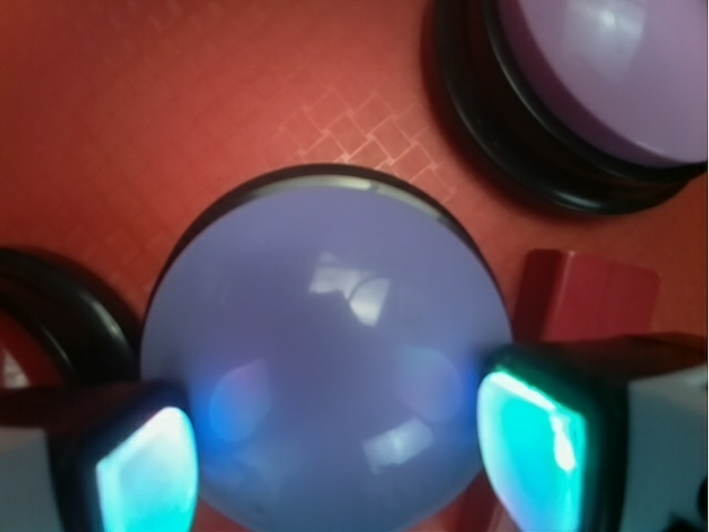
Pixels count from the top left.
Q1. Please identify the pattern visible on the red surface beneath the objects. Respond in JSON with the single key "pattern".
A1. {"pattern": "woven"}

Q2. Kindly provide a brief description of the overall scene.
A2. The image is a close view looking down on a red surface, with a glossy bluish-purple dome between two gripper fingers whose tips glow blue-green. Another purple dome on a black base is partly visible at the upper right, and a red item on a black base is partly visible at the left. A red rectangular object lies to the right, partly hidden by a gripper finger.

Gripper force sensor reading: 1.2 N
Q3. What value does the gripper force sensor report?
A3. The gripper force sensor reports 1.2 N.

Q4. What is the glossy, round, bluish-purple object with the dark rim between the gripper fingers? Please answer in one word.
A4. Button

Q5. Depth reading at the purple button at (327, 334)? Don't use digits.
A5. Six centimetres.

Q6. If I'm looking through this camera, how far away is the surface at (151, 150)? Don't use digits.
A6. Eight centimetres.

